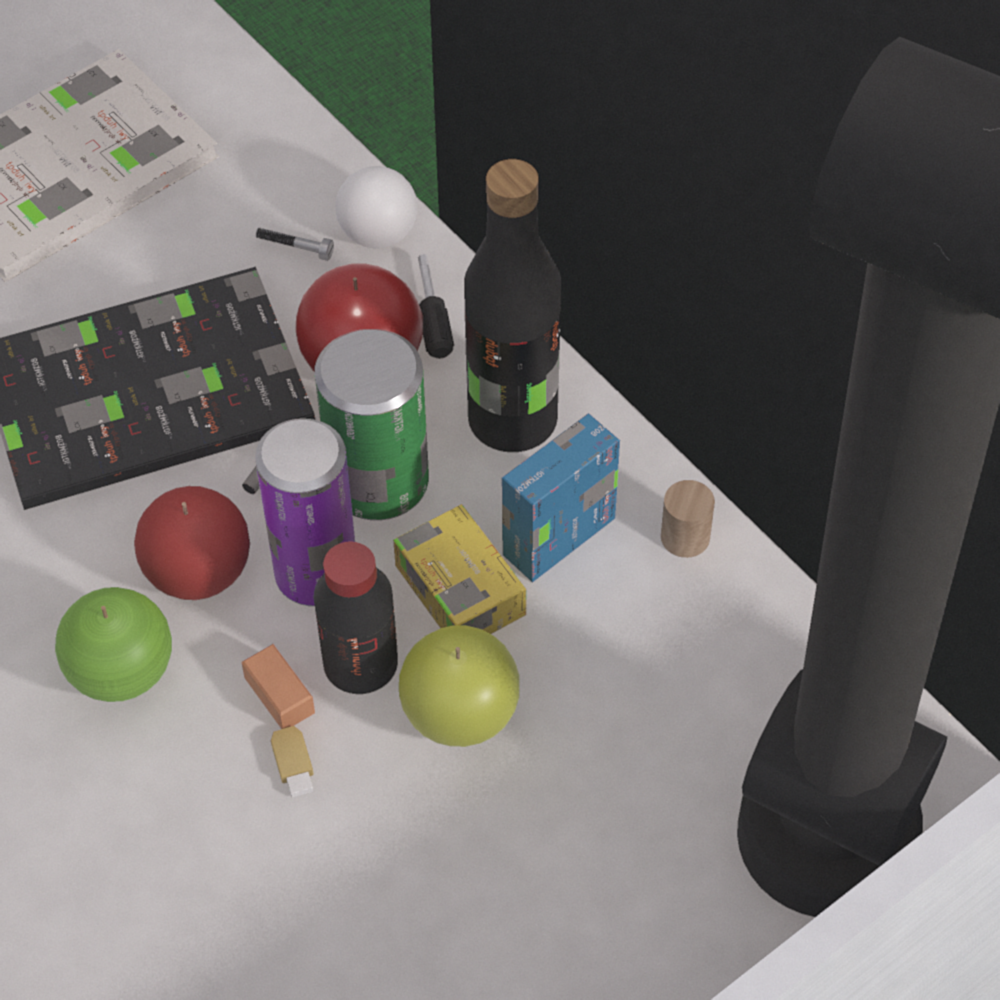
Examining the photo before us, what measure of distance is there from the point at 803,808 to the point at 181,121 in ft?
2.360

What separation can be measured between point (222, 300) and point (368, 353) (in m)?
0.205

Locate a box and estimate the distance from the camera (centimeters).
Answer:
(559, 497), 137.5 centimeters

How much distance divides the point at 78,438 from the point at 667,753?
440mm

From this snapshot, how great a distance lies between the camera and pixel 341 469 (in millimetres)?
1321

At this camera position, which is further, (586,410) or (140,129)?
(140,129)

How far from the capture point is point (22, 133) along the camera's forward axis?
1.631 metres

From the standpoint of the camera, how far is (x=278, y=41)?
2882 millimetres

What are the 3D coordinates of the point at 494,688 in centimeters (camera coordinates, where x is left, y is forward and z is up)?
(0.3, 131.9, -11.0)

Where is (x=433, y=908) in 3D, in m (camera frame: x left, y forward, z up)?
(0.038, 1.303, -0.235)

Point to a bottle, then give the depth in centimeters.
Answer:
(512, 319), 137.2 centimeters

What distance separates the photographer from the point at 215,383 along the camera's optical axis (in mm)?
1505

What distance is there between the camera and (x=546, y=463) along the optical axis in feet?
4.506

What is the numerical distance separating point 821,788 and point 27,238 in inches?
27.68

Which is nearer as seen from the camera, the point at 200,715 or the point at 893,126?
the point at 893,126

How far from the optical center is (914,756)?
121.1 centimetres

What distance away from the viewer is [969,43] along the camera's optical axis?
160.5cm

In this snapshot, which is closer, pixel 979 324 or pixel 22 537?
pixel 979 324

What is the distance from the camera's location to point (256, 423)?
1.486 metres
